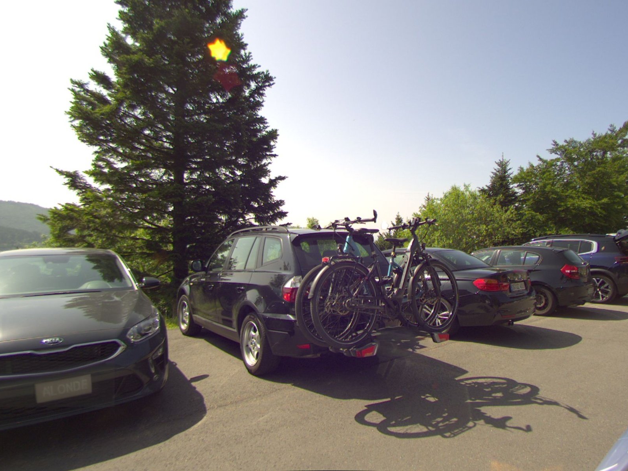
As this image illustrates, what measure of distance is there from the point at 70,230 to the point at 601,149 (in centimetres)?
3320

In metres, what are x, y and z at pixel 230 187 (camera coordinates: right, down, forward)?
(-2.20, -1.22, 10.36)

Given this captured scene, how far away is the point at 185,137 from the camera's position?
10.4 metres

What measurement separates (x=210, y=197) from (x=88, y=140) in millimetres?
4996

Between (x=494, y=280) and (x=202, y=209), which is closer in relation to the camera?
(x=494, y=280)

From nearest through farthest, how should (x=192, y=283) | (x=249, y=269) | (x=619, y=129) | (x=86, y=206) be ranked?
(x=249, y=269)
(x=192, y=283)
(x=86, y=206)
(x=619, y=129)

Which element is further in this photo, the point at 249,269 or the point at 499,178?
the point at 499,178

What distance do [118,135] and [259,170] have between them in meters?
3.77

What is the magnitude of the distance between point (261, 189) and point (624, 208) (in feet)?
97.2

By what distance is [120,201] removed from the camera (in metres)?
9.46

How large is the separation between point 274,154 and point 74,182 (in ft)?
18.0

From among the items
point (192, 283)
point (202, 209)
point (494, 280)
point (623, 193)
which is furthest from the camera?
point (623, 193)

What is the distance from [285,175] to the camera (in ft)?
40.7

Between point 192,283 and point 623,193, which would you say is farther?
point 623,193

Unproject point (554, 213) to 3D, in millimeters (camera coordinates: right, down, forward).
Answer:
(18017, -1578, 28450)

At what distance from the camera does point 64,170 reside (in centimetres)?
1030

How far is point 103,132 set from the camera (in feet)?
33.9

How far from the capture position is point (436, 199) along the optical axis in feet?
97.3

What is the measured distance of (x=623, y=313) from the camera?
25.2 ft

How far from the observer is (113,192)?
11032mm

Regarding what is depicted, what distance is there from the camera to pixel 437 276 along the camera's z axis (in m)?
4.29

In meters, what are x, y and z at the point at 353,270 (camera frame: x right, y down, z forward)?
(0.37, 0.32, 3.63)

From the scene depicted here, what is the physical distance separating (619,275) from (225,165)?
35.6 ft
